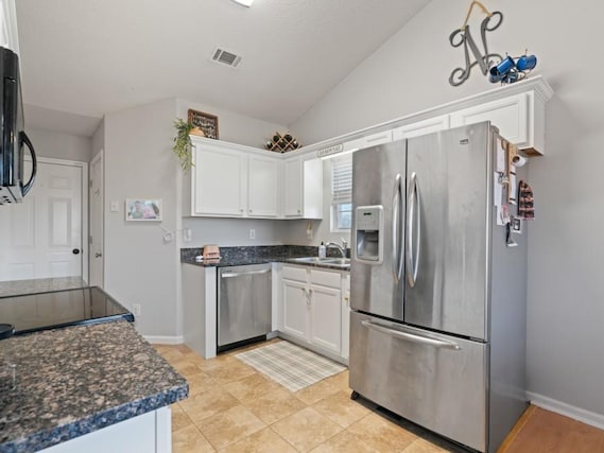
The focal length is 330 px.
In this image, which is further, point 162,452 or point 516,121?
point 516,121

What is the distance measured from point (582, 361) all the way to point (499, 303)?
2.99ft

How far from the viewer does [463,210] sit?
1.85 meters

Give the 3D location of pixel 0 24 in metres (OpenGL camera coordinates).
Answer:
(-0.99, 0.66, -1.13)

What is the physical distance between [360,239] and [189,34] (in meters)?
2.28

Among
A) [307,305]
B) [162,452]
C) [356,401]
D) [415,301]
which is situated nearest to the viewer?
[162,452]

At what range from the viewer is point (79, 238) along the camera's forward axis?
4.54 metres

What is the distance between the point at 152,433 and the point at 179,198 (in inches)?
127

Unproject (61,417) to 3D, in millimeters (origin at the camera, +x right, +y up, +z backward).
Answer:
(-406, -323, -580)

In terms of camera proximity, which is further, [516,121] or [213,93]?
[213,93]

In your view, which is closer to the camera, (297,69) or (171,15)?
(171,15)

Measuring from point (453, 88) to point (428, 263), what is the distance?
1.77 meters

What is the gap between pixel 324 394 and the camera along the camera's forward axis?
2.52 m

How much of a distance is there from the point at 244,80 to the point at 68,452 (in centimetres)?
358

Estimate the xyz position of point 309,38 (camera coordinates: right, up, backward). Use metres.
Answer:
(0.07, 1.80, -3.20)

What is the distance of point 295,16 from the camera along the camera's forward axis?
9.60 feet

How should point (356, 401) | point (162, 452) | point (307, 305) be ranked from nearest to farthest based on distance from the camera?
1. point (162, 452)
2. point (356, 401)
3. point (307, 305)

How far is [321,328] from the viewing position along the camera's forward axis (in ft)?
10.3

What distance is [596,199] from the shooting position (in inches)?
83.5

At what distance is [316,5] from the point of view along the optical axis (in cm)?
286

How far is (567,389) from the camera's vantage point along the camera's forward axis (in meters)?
2.22

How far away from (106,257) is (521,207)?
3837mm

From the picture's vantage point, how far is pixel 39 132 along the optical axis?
4.30 meters
